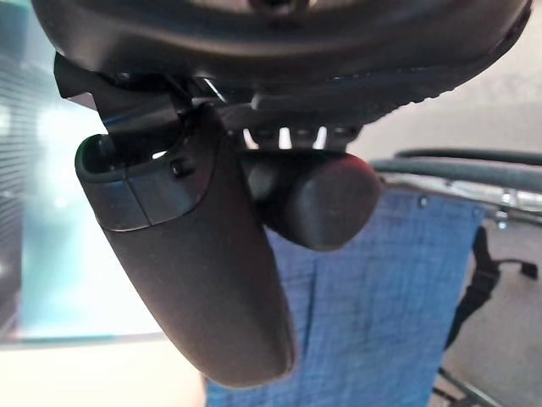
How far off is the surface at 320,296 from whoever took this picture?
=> 0.311 metres or so.
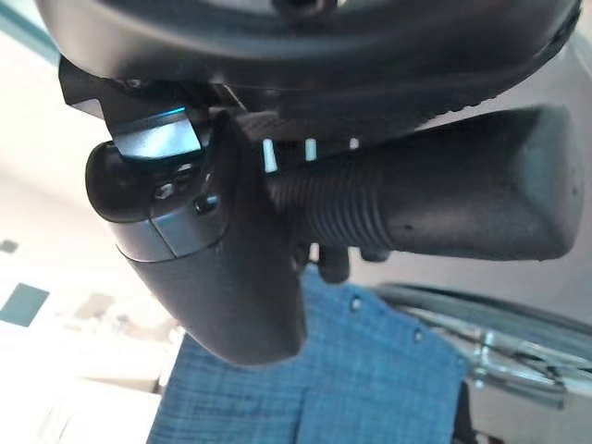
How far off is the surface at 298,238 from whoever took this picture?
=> 0.083 metres or so.
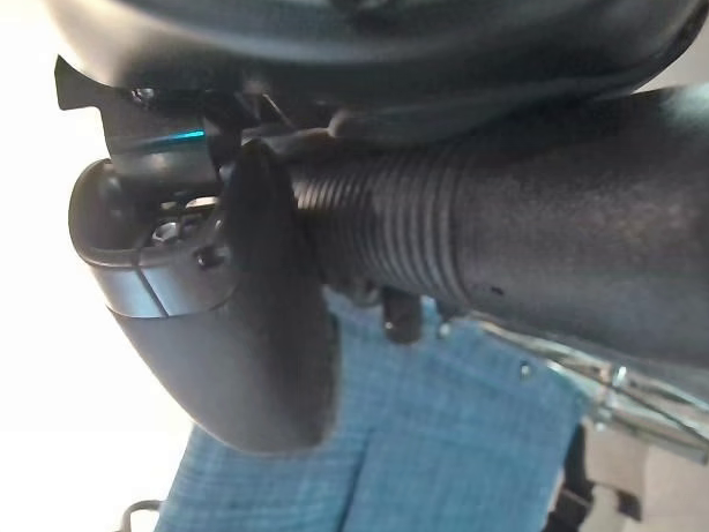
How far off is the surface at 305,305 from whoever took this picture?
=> 0.083 metres or so.
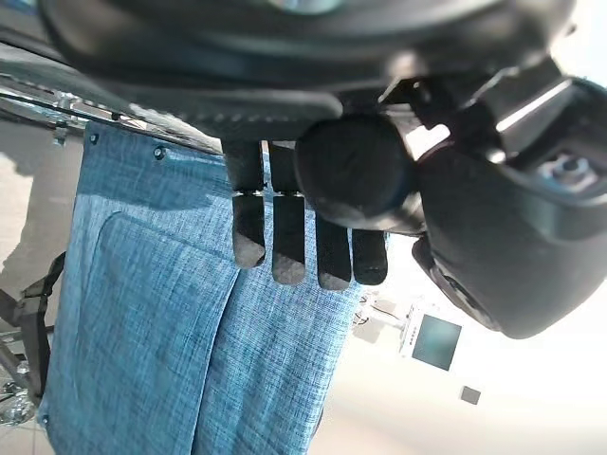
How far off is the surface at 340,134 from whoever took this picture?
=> 0.076 metres or so.
